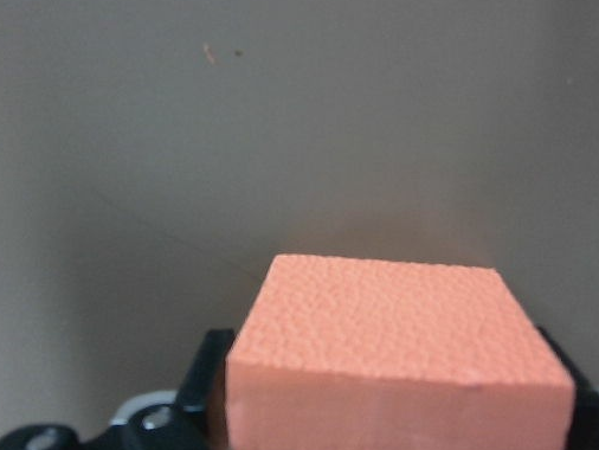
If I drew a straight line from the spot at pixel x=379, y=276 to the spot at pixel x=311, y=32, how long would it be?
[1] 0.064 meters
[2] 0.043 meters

1

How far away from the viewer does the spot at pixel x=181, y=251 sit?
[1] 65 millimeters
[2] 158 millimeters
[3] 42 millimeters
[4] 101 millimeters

2

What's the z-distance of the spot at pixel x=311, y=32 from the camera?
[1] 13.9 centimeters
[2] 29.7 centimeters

1

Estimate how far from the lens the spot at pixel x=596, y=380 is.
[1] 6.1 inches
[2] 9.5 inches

1

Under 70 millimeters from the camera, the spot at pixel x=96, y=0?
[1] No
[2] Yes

1

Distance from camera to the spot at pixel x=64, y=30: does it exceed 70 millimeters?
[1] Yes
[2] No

1

